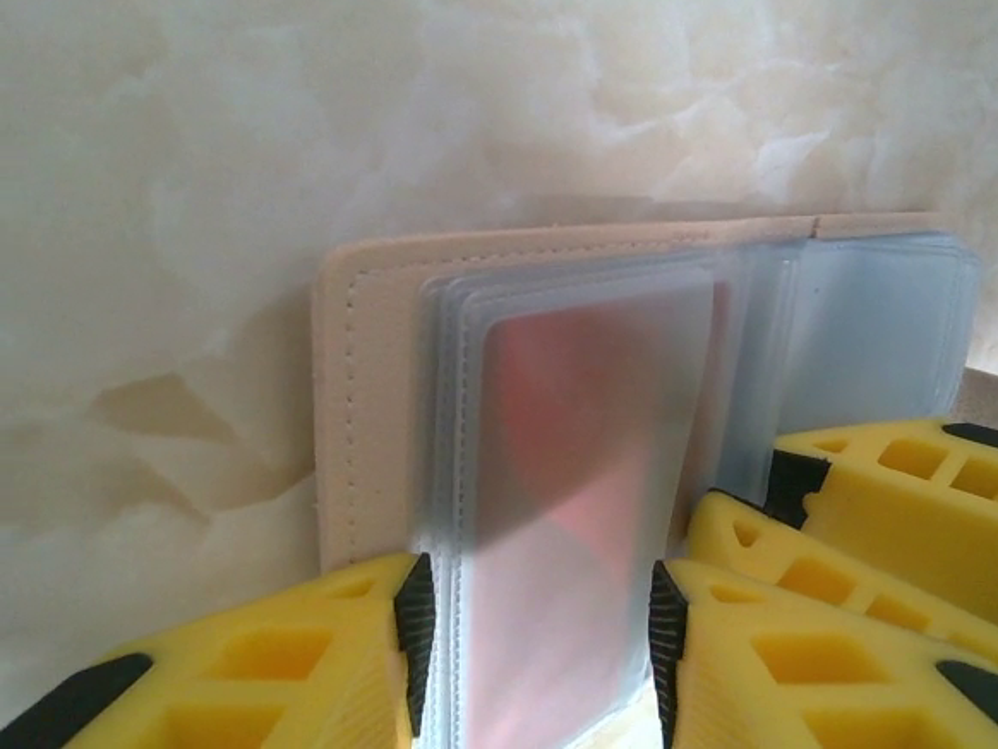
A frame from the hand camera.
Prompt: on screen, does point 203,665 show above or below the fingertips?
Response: below

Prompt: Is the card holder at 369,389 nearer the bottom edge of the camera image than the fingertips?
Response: no

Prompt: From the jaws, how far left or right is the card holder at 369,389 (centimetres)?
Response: left 2

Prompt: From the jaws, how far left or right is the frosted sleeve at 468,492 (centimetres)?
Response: left 1

